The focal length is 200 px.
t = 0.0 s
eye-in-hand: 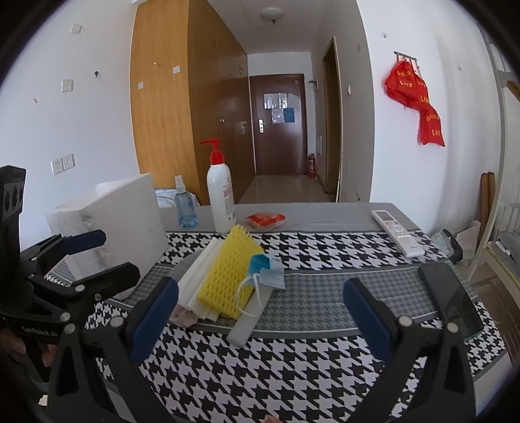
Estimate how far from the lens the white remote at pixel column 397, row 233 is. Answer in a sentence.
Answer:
From the viewpoint of this photo, the white remote at pixel column 397, row 233 is 33.6 centimeters away.
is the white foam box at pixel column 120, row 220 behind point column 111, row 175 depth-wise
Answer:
No
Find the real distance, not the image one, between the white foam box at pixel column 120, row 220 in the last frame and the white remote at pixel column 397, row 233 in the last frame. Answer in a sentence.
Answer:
The estimated distance from the white remote at pixel column 397, row 233 in the last frame to the white foam box at pixel column 120, row 220 in the last frame is 50.4 centimeters.
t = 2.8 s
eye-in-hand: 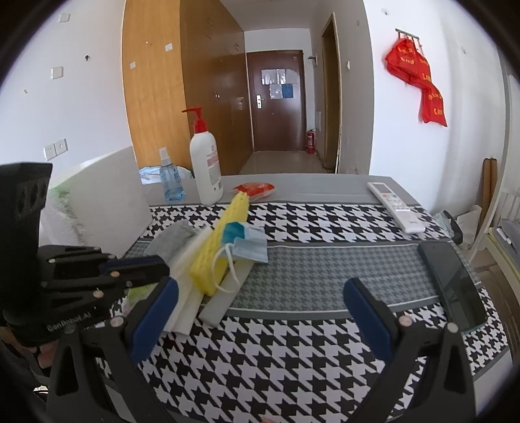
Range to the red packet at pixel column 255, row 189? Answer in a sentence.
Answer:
From the lens, the red packet at pixel column 255, row 189 is about 39.4 centimeters away.
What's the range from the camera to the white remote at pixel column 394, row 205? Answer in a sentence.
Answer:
The white remote at pixel column 394, row 205 is at a depth of 31.6 centimeters.
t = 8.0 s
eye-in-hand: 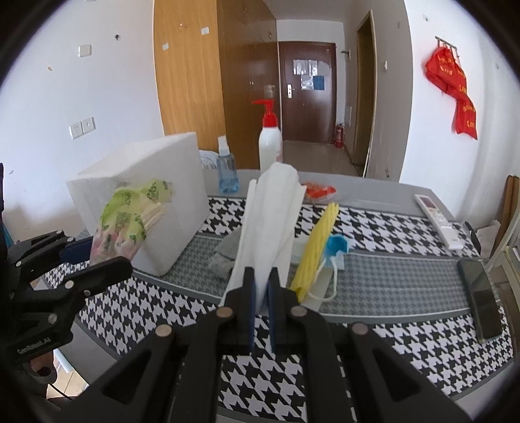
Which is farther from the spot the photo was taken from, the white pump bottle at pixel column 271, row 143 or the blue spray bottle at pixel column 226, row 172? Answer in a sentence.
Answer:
Comparing the blue spray bottle at pixel column 226, row 172 and the white pump bottle at pixel column 271, row 143, the more distant object is the blue spray bottle.
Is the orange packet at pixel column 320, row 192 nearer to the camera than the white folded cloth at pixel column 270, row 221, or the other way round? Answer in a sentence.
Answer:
Of the white folded cloth at pixel column 270, row 221 and the orange packet at pixel column 320, row 192, the shallower in depth is the white folded cloth.
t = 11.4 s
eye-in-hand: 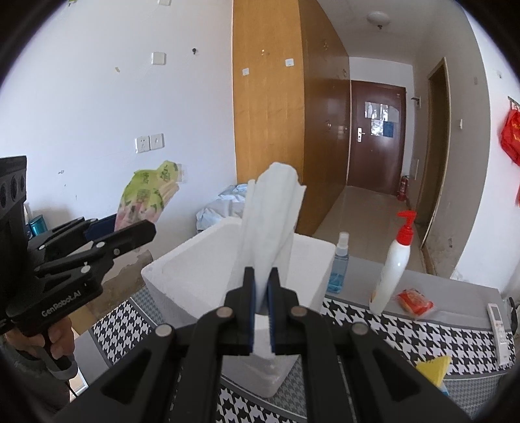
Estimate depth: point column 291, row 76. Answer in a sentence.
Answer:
In this image, the depth of point column 291, row 76 is roughly 108.1 centimeters.
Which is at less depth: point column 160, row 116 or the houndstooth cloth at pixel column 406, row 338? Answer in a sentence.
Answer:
In the depth comparison of point column 160, row 116 and the houndstooth cloth at pixel column 406, row 338, the closer one is the houndstooth cloth at pixel column 406, row 338.
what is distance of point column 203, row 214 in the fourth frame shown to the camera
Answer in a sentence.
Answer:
The depth of point column 203, row 214 in the fourth frame shown is 132.2 centimeters.
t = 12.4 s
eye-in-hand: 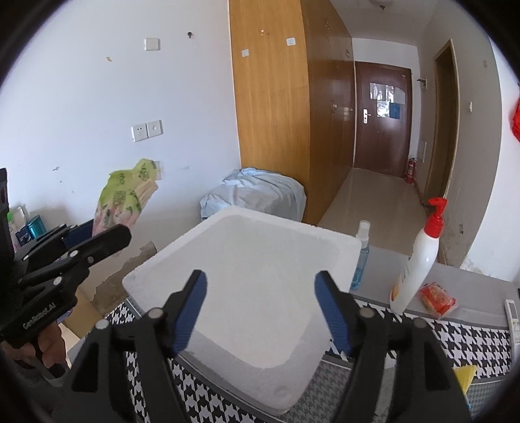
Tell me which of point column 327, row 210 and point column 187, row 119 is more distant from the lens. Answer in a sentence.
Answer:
Between point column 327, row 210 and point column 187, row 119, the object deeper in the scene is point column 327, row 210.
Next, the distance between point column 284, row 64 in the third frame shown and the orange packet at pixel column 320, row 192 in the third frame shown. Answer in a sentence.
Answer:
The 3D distance between point column 284, row 64 in the third frame shown and the orange packet at pixel column 320, row 192 in the third frame shown comes to 371.2 centimeters.
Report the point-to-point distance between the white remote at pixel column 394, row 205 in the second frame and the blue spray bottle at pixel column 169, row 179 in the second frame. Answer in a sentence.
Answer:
The Euclidean distance from the white remote at pixel column 394, row 205 in the second frame to the blue spray bottle at pixel column 169, row 179 in the second frame measures 47.9 centimeters.
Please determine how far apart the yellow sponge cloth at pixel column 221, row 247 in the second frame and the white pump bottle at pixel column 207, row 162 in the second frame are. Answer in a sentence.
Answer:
The segment joining the yellow sponge cloth at pixel column 221, row 247 in the second frame and the white pump bottle at pixel column 207, row 162 in the second frame has a length of 22.5 centimeters.
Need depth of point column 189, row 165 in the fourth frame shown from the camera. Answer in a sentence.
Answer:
Point column 189, row 165 in the fourth frame shown is at a depth of 122.2 centimeters.
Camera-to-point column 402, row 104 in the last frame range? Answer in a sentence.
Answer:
Measured from the camera, point column 402, row 104 in the last frame is 229.6 centimeters away.
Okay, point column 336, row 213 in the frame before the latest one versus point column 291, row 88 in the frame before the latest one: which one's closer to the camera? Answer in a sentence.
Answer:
Of point column 336, row 213 in the frame before the latest one and point column 291, row 88 in the frame before the latest one, the camera is closer to point column 291, row 88 in the frame before the latest one.
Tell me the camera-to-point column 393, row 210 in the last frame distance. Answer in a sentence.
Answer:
From where the picture was taken, point column 393, row 210 in the last frame is about 201.0 centimeters away.
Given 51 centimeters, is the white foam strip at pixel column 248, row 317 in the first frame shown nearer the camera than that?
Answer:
Yes
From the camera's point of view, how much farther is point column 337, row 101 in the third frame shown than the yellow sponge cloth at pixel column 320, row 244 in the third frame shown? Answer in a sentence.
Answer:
The additional distance from the camera to point column 337, row 101 in the third frame shown, beyond the yellow sponge cloth at pixel column 320, row 244 in the third frame shown, is 278.8 centimeters.
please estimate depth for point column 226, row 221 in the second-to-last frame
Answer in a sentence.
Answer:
The camera is separated from point column 226, row 221 in the second-to-last frame by 31.3 centimeters.
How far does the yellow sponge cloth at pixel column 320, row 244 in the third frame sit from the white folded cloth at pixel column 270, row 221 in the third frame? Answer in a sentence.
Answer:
The distance from the white folded cloth at pixel column 270, row 221 in the third frame to the yellow sponge cloth at pixel column 320, row 244 in the third frame is 9.2 centimeters.
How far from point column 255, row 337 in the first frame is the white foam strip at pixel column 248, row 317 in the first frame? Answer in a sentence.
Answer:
Point column 255, row 337 in the first frame lies at a distance from the white foam strip at pixel column 248, row 317 in the first frame of about 2.6 centimeters.
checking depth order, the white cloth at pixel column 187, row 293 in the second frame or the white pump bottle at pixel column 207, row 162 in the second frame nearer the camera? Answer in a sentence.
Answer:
Of the white cloth at pixel column 187, row 293 in the second frame and the white pump bottle at pixel column 207, row 162 in the second frame, the lower depth value goes to the white cloth.
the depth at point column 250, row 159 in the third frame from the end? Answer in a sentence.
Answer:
The z-distance from the camera to point column 250, row 159 in the third frame from the end is 202.9 centimeters.
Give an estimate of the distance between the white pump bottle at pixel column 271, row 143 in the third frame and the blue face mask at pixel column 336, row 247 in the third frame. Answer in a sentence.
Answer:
From the white pump bottle at pixel column 271, row 143 in the third frame to the blue face mask at pixel column 336, row 247 in the third frame it is 22.8 centimeters.
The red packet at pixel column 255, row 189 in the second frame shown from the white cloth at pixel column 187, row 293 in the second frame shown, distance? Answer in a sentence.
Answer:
A string stretched from the red packet at pixel column 255, row 189 in the second frame shown to the white cloth at pixel column 187, row 293 in the second frame shown would measure 25.2 centimeters.
